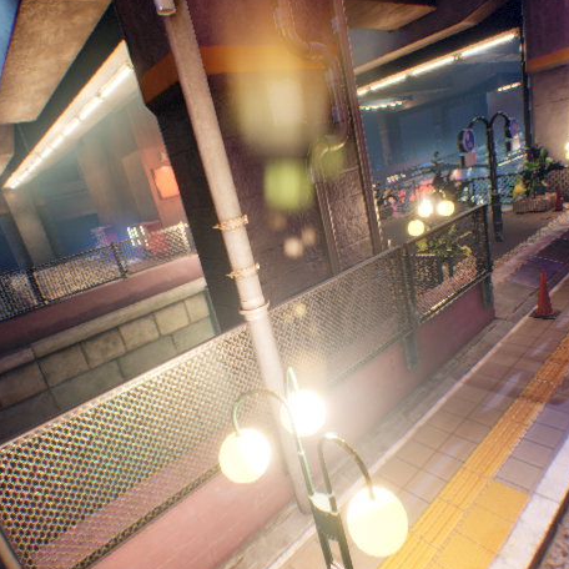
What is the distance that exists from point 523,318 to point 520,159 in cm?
5508

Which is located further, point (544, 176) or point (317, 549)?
point (544, 176)

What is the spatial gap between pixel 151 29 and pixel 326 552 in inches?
226

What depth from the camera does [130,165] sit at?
75.5 ft

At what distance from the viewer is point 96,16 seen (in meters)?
7.78

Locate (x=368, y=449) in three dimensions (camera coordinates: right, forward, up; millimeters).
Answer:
(1046, 4879, -2035)

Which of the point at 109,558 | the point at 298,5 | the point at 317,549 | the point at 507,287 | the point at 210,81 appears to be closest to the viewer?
the point at 109,558

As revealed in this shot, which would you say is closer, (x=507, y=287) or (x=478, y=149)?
(x=507, y=287)

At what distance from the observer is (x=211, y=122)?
3158 mm

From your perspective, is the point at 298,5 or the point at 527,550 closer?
the point at 527,550

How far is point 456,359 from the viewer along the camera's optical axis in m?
6.25

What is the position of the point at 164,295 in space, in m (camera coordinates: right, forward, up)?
(-4.18, 14.13, -0.38)

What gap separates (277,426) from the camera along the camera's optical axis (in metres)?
3.95

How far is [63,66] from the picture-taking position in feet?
32.7

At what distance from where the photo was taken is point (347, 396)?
4867 millimetres

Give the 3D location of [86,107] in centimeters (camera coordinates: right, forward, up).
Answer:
(-566, 1167, 507)

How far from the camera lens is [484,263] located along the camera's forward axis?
21.4 feet

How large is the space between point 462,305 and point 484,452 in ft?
8.66

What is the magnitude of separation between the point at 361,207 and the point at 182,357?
15.4 feet

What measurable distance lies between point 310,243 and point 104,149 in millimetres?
23638

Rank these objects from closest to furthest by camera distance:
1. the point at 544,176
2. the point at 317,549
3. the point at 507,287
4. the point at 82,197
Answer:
the point at 317,549 < the point at 507,287 < the point at 544,176 < the point at 82,197

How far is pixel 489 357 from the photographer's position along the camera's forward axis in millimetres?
6183

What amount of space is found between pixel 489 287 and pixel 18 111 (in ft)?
47.8
